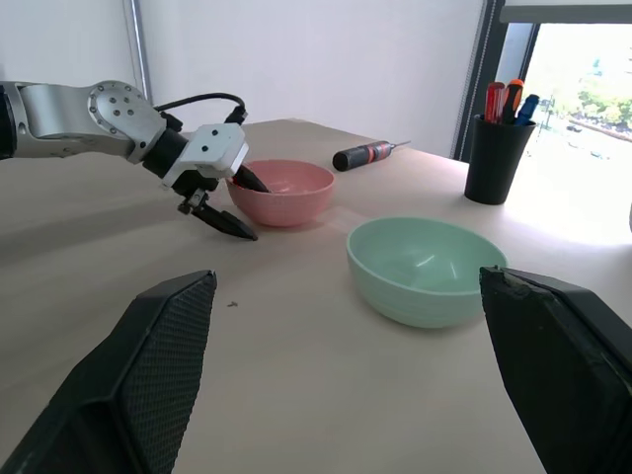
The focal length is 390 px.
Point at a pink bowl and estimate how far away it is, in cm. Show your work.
Pixel: (290, 211)
Edges: (230, 193), (331, 193)
Apparent size = 331 - 230 = 101 px
True size: about 11.2 cm
Depth = focal length * true size / apparent size = 390 * 11.2 / 101 = 43.2 cm
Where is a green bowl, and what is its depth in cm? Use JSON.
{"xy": [413, 266], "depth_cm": 37.5}
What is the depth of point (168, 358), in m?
0.071
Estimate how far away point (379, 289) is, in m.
0.292
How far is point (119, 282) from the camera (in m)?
0.340
